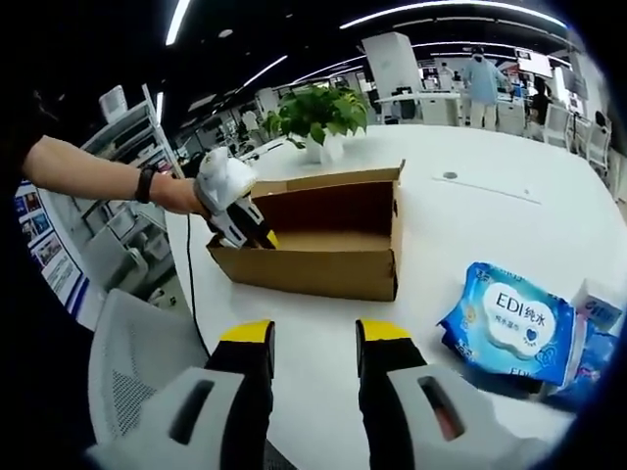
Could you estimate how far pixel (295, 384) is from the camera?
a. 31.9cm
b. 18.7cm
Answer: b. 18.7cm
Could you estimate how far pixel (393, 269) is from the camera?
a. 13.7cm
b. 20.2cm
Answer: b. 20.2cm
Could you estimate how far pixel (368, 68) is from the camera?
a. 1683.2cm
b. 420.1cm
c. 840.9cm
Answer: b. 420.1cm
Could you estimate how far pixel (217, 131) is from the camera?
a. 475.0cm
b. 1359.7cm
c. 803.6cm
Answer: a. 475.0cm
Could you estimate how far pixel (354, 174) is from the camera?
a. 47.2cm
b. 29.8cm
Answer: a. 47.2cm
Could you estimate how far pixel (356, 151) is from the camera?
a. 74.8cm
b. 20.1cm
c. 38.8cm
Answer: a. 74.8cm
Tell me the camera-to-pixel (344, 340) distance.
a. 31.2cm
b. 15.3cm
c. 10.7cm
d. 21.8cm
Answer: d. 21.8cm
